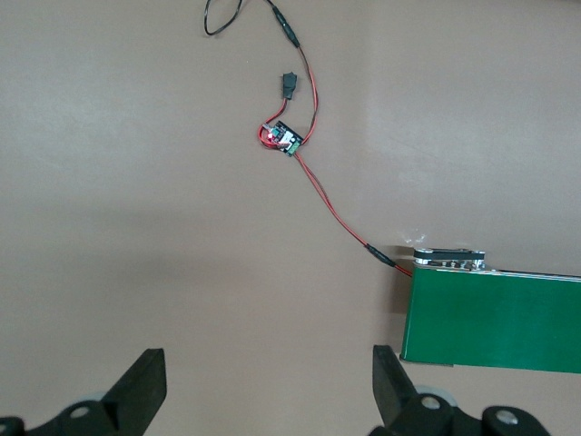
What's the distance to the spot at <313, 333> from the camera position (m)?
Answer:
0.606
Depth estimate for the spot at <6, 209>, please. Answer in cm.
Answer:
56.3
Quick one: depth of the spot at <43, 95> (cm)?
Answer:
54.1
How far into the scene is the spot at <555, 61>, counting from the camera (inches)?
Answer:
21.6
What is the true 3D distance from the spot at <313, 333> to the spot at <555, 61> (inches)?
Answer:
23.0
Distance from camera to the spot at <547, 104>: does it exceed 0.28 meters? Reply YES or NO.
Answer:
YES
